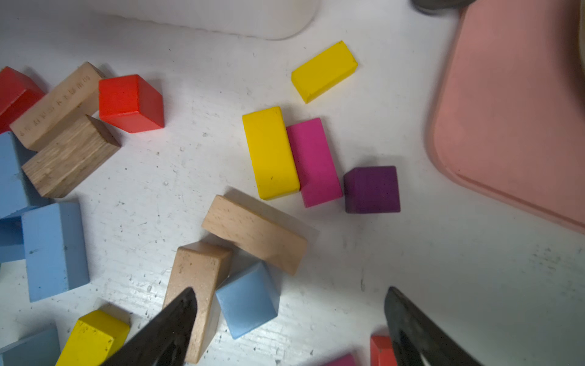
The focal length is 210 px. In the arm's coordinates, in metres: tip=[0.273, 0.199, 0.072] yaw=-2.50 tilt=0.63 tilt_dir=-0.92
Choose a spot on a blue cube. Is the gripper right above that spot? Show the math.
Blue cube: at (55, 257)
Where the gripper would land: (292, 270)
Gap right in the picture ≈ -0.169 m
Gap up in the picture ≈ 0.008 m
Picture right, in the arm's axes = (cos(yaw), sin(yaw)) = (cos(-2.50), sin(-2.50)) = (-0.801, -0.598)
Picture up, in the arm's axes = (-sin(yaw), cos(yaw)) = (0.598, -0.801)
Move = gap right · picture right + gap up · picture up = -0.169 · (-0.801, -0.598) + 0.008 · (0.598, -0.801) = (0.140, 0.095) m
Goal = tip + move = (0.273, 0.199) + (0.140, 0.095) = (0.413, 0.294) m
Length of the move = √(0.140² + 0.095²) = 0.169 m
Lined up (within 0.02 m)? 0.169 ≥ 0.02, so no
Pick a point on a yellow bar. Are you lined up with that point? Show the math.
Yellow bar: at (271, 154)
Where the gripper would land: (292, 270)
Gap right in the picture ≈ -0.015 m
Gap up in the picture ≈ 0.075 m
Picture right, in the arm's axes = (cos(yaw), sin(yaw)) = (cos(-2.50), sin(-2.50)) = (-0.801, -0.598)
Picture up, in the arm's axes = (-sin(yaw), cos(yaw)) = (0.598, -0.801)
Move = gap right · picture right + gap up · picture up = -0.015 · (-0.801, -0.598) + 0.075 · (0.598, -0.801) = (0.057, -0.051) m
Goal = tip + move = (0.273, 0.199) + (0.057, -0.051) = (0.330, 0.148) m
Length of the move = √(0.057² + (-0.051)²) = 0.076 m
Lined up (within 0.02 m)? 0.076 ≥ 0.02, so no
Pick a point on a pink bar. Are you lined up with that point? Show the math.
Pink bar: at (311, 154)
Where the gripper would land: (292, 270)
Gap right in the picture ≈ 0.014 m
Gap up in the picture ≈ 0.078 m
Picture right, in the arm's axes = (cos(yaw), sin(yaw)) = (cos(-2.50), sin(-2.50)) = (-0.801, -0.598)
Picture up, in the arm's axes = (-sin(yaw), cos(yaw)) = (0.598, -0.801)
Move = gap right · picture right + gap up · picture up = 0.014 · (-0.801, -0.598) + 0.078 · (0.598, -0.801) = (0.035, -0.071) m
Goal = tip + move = (0.273, 0.199) + (0.035, -0.071) = (0.308, 0.128) m
Length of the move = √(0.035² + (-0.071)²) = 0.079 m
Lined up (within 0.02 m)? 0.079 ≥ 0.02, so no
